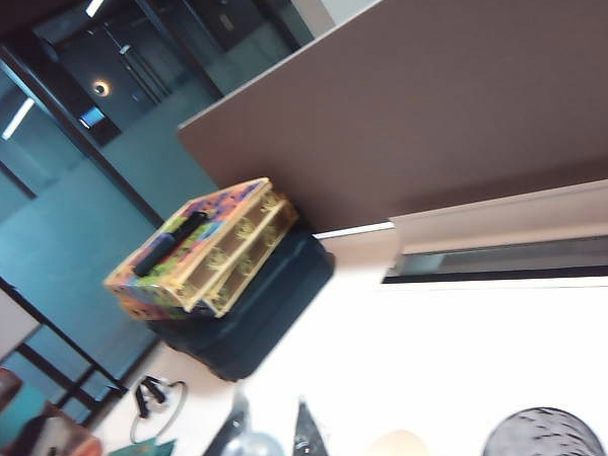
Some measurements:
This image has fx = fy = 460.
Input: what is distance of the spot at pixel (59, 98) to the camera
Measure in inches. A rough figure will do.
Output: Depth: 110 in.
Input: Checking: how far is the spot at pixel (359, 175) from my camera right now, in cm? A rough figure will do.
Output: Somewhere near 76 cm.
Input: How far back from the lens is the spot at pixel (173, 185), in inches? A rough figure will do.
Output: Close to 123 in.
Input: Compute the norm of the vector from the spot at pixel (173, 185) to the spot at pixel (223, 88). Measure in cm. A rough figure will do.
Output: Estimated: 82 cm.
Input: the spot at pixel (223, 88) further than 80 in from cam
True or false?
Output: True
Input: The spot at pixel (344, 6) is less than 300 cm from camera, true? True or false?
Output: True
